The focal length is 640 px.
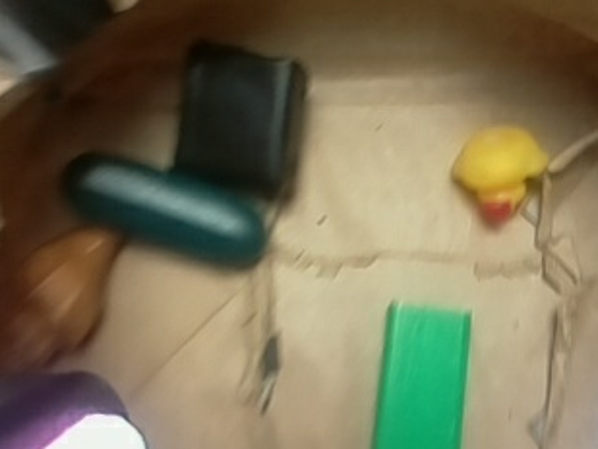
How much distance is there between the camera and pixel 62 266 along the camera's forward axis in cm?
23.0

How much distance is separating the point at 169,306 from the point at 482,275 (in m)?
0.119

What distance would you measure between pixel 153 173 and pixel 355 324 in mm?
92

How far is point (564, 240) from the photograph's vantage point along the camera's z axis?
23.7cm

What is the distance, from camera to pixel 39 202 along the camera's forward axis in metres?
0.245

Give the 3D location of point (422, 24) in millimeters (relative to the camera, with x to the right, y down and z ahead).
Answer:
(48, -79, 245)

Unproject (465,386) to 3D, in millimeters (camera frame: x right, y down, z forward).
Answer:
(58, 57, 222)

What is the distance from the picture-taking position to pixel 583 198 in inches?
9.40

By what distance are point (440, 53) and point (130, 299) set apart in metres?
0.154

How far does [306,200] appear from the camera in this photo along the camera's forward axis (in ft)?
0.824

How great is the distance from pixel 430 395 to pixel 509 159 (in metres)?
0.088

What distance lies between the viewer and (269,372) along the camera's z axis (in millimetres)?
237

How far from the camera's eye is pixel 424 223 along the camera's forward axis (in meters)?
0.246

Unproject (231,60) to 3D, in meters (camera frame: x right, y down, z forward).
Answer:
(-0.025, -0.059, 0.230)

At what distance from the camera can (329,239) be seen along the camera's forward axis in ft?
0.811

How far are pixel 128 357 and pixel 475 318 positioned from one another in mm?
129

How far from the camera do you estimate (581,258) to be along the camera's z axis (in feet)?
0.772

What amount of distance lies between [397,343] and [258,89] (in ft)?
0.336
